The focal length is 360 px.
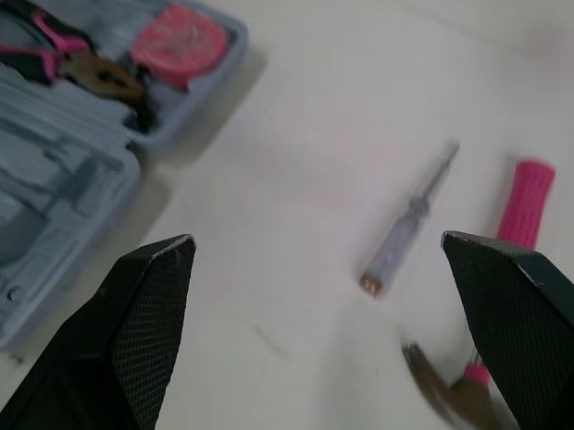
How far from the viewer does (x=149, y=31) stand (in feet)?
0.795

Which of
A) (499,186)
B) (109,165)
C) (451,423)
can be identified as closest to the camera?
(451,423)

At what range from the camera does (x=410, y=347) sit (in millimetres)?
191

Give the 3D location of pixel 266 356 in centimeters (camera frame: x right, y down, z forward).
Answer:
(-1.1, 7.2, 18.3)

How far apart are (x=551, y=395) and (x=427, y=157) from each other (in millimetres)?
197

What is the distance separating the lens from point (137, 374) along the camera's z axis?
6.3 cm

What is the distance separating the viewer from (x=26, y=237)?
0.186m

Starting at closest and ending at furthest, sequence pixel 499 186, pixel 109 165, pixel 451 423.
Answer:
pixel 451 423 < pixel 109 165 < pixel 499 186

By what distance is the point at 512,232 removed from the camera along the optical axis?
0.210 meters

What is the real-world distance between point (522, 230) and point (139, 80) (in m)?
0.254

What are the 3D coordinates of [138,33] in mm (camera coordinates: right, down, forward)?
(-102, -124, 246)

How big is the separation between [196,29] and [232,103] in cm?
5.8

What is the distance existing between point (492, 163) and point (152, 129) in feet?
0.730

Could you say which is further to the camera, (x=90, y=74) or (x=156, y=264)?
(x=90, y=74)

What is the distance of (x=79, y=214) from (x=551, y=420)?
0.687 ft

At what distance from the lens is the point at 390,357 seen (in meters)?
0.188

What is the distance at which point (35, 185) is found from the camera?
7.73 inches

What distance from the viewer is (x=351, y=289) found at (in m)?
0.200

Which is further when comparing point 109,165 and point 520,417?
point 109,165

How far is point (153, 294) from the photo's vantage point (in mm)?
71

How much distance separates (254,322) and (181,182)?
0.300 ft

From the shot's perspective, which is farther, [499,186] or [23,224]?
[499,186]

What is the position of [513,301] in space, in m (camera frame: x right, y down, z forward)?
(0.045, 0.017, 0.071)
